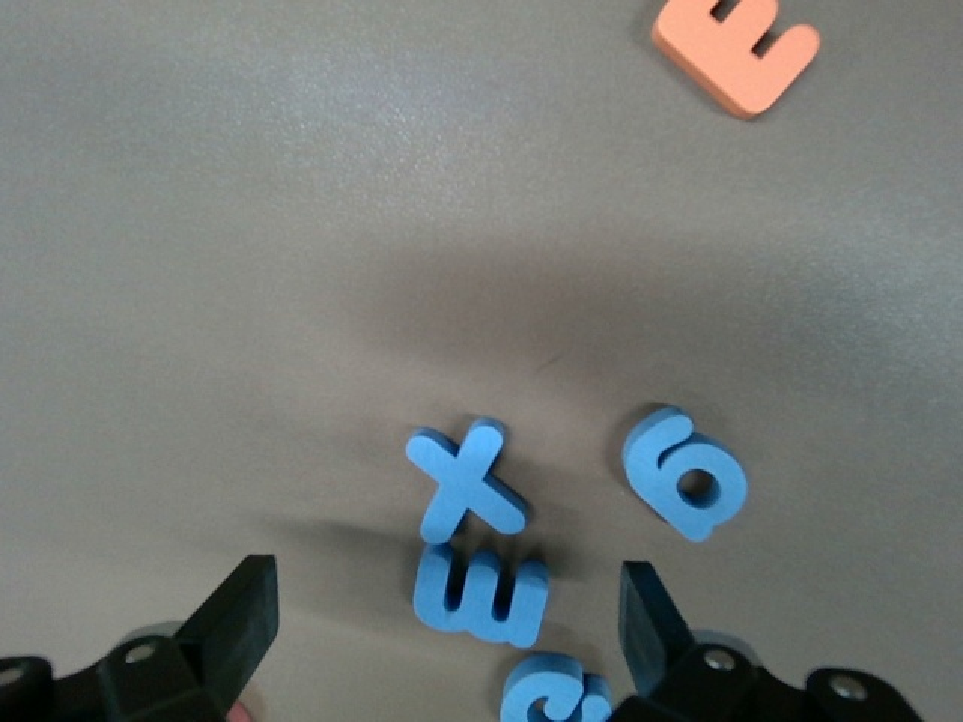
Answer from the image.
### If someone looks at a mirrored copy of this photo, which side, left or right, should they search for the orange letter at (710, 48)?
left

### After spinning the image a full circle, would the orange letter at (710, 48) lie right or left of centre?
right

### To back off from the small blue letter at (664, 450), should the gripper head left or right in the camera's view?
left

